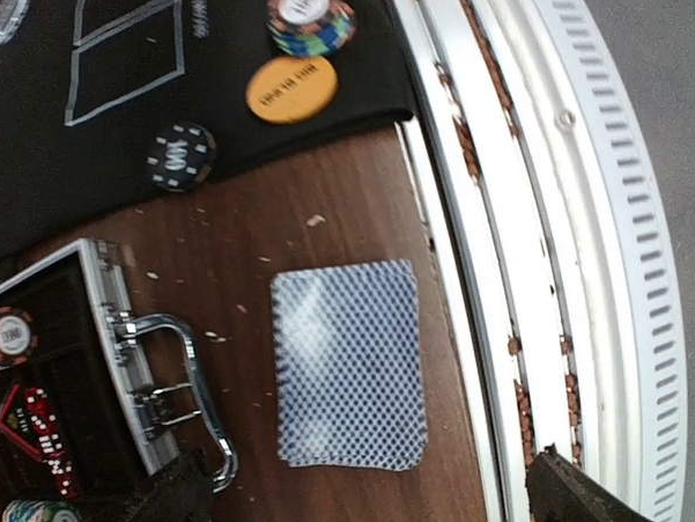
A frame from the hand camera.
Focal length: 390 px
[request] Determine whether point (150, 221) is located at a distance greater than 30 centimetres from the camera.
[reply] No
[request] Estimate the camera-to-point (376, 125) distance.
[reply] Roughly 19.3 centimetres
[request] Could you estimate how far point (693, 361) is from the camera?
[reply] Roughly 16.7 centimetres
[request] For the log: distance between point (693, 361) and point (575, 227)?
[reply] Roughly 12.2 centimetres
